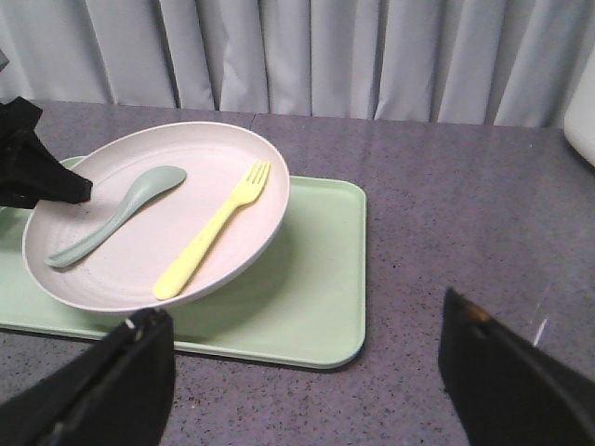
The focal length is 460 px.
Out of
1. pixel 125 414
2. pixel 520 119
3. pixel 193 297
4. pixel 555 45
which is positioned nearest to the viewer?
pixel 125 414

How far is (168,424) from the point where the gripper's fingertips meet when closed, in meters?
0.24

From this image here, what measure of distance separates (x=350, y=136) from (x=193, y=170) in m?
0.30

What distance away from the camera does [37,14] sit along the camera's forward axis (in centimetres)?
69.0

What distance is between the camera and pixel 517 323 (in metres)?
0.39

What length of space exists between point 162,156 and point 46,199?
0.386 feet

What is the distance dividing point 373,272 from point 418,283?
4.2 cm

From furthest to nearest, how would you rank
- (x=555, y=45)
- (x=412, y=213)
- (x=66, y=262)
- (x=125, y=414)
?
(x=555, y=45) > (x=412, y=213) > (x=66, y=262) > (x=125, y=414)

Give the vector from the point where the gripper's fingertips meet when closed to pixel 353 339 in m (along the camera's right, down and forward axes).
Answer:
(0.044, 0.069, 0.246)

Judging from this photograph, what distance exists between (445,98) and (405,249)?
356 millimetres

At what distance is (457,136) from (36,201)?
565 mm

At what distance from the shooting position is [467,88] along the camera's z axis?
0.71 meters

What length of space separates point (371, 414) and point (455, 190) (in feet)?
1.09

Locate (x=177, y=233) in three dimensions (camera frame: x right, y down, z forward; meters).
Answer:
(-0.110, 0.020, 0.430)

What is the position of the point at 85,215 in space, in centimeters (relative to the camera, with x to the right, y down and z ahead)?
(-20.1, 0.3, 44.3)

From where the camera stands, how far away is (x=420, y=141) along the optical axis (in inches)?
26.68

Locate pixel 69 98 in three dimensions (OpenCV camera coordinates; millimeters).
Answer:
(-375, -190, 769)

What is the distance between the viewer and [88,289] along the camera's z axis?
1.245 feet

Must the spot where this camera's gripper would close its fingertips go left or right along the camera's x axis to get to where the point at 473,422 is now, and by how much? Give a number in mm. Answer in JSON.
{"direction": "right", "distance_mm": 35}

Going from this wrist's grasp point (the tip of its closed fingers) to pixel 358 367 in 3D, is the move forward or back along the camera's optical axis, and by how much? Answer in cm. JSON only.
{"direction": "forward", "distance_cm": 23.0}

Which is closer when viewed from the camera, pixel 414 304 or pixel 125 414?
pixel 125 414

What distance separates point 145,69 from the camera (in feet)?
2.38

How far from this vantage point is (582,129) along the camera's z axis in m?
0.61

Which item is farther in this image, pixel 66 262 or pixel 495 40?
pixel 495 40

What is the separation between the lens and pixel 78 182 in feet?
1.37

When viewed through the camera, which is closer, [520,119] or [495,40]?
[495,40]

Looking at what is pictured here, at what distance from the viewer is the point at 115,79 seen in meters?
0.74
